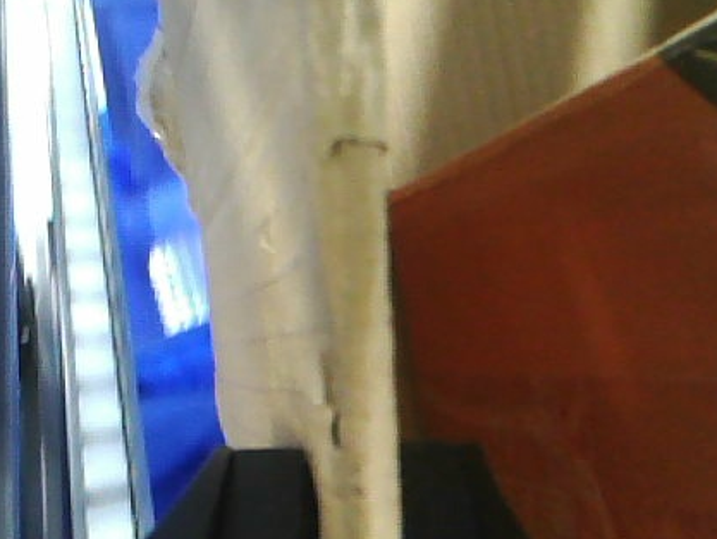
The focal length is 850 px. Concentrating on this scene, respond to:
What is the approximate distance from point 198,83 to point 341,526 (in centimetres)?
10.3

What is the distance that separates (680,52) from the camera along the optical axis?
4.03 inches

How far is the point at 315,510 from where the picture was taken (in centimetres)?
8.8

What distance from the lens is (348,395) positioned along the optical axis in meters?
0.08

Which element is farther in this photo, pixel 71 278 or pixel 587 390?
pixel 71 278

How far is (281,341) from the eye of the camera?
0.11 m

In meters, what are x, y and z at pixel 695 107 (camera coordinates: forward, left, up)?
(0.103, -0.040, 0.019)

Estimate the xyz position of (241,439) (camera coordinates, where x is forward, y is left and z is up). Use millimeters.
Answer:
(166, 23, -34)

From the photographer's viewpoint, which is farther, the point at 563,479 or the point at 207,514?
the point at 563,479

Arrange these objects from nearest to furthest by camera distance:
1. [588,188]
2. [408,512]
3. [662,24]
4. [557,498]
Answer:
[408,512]
[588,188]
[557,498]
[662,24]

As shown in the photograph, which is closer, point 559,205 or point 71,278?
point 559,205

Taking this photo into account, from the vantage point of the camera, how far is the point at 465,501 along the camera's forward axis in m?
0.09

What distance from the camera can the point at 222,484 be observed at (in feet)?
0.30

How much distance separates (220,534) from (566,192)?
81mm

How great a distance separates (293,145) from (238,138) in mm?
39

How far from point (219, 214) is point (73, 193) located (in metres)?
0.45

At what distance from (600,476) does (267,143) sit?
3.63 inches

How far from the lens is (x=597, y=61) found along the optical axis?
30.7 cm

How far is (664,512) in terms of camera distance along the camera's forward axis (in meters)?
0.14

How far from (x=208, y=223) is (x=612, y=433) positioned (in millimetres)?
91

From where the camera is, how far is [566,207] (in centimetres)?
14.0

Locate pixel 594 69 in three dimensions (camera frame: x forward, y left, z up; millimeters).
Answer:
(305, -84, 71)

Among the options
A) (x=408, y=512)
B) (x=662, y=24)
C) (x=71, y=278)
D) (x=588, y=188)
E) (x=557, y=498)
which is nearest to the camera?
(x=408, y=512)
